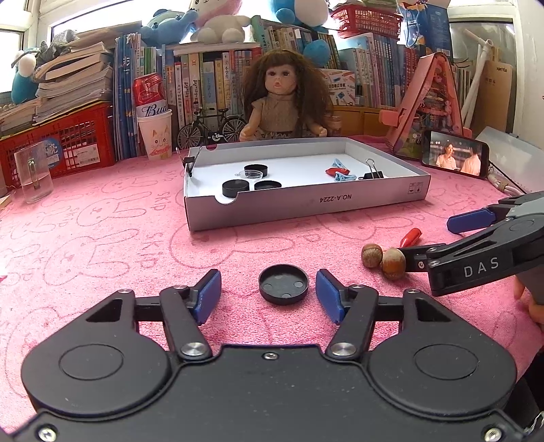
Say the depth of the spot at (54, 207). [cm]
about 28.9 cm
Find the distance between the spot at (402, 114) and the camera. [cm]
about 48.2 cm
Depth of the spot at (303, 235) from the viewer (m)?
about 0.224 m
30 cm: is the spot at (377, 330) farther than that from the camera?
no
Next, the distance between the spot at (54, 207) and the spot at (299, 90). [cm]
about 49.8 cm
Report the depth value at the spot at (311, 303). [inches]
about 6.1 in
